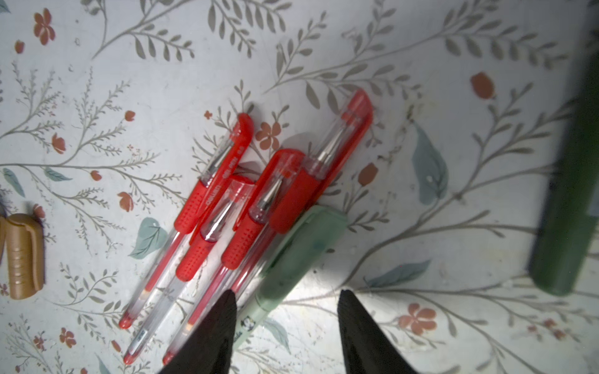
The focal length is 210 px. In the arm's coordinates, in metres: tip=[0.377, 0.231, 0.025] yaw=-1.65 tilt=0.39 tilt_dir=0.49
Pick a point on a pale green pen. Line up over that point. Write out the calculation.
Pale green pen: at (302, 248)
Spot straight below the gripper: (294, 293)
Offset right in the image ≈ 0.003 m
Offset up in the image ≈ 0.023 m
Image right, in the arm's axes = (cos(yaw), sin(yaw)) = (cos(-1.65), sin(-1.65)) = (-0.079, -0.997)
Image up, in the arm's axes = (-sin(yaw), cos(yaw)) = (0.997, -0.079)
Move = offset right * image right + offset up * image up = 0.003 * (-0.079, -0.997) + 0.023 * (0.997, -0.079) = (0.023, -0.005) m
Target = tip + move = (0.377, 0.231) + (0.023, -0.005) = (0.400, 0.226) m
Distance to move = sqrt(0.023^2 + (-0.005)^2) = 0.024 m
Already lined up (within 0.02 m)? 0.024 >= 0.02, so no
